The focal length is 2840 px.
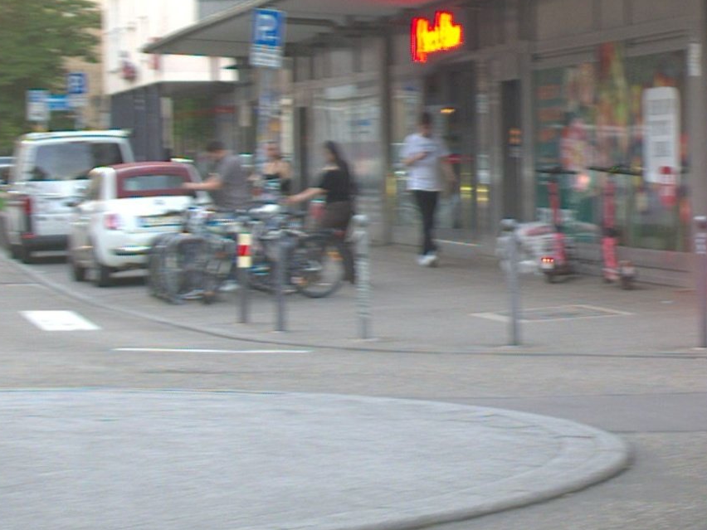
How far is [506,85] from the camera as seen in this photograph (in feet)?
118

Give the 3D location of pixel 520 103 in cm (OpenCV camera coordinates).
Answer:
(206, -198, 3494)

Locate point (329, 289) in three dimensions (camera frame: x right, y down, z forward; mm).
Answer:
(-244, 245, 29298)

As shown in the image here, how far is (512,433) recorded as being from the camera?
44.4ft

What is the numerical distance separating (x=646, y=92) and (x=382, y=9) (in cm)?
1262

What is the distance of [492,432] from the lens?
44.4 feet

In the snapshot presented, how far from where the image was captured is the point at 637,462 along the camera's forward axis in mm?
12268

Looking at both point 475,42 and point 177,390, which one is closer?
point 177,390

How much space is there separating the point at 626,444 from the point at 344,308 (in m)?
14.0

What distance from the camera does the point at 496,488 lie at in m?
11.4

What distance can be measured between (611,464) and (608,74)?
18.9 metres

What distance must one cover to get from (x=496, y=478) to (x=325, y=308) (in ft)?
50.7

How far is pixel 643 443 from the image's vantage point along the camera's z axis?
1307cm

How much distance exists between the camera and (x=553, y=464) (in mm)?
12217

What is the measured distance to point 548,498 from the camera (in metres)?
11.1

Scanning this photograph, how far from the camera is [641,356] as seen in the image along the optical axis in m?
20.2

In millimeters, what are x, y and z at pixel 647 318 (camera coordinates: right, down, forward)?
(2408, 433, 23225)

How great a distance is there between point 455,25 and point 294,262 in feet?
31.8

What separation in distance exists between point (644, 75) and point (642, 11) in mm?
704
